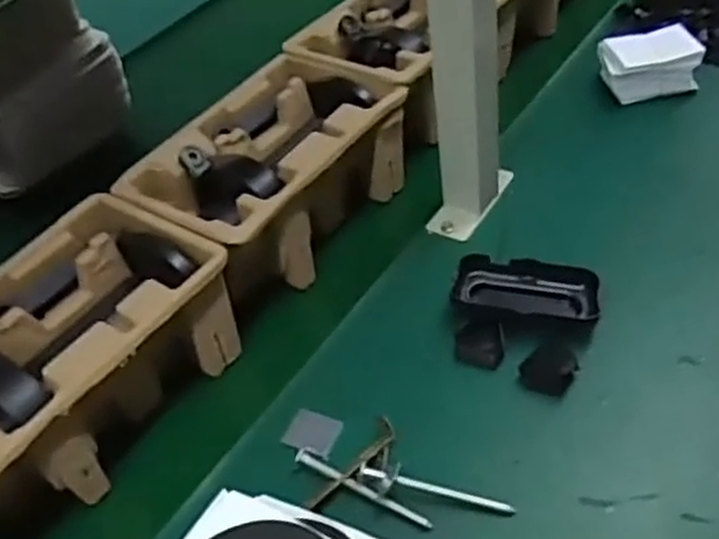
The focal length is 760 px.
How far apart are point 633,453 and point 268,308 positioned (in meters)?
0.308

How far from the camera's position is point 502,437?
517 mm

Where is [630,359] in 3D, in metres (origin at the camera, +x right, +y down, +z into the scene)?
(0.196, 0.065, 0.546)

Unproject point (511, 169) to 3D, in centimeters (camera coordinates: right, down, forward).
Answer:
(14.2, -9.3, 70.5)

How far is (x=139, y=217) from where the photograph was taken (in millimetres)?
576

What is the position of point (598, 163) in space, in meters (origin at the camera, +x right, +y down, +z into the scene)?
(0.224, -0.099, 0.705)

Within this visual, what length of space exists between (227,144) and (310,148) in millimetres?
82

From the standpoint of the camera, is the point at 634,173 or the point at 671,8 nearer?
the point at 634,173

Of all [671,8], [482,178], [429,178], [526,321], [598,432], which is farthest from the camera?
[671,8]

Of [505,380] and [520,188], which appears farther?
[520,188]

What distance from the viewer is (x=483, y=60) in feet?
1.850

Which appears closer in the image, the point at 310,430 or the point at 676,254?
the point at 310,430

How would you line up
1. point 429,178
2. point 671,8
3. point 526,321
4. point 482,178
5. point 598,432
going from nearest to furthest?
point 598,432 → point 526,321 → point 482,178 → point 429,178 → point 671,8

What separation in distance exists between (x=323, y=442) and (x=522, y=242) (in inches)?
9.61

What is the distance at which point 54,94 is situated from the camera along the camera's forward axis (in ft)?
2.450

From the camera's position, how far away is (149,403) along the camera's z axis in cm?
57.1

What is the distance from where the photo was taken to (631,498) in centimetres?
47.4

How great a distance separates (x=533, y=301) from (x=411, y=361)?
0.348 feet

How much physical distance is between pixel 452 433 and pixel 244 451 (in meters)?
0.143

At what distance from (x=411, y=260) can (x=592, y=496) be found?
0.799 feet

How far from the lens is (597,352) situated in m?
0.551

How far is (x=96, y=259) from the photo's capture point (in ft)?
1.846

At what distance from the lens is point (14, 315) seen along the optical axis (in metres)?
0.529
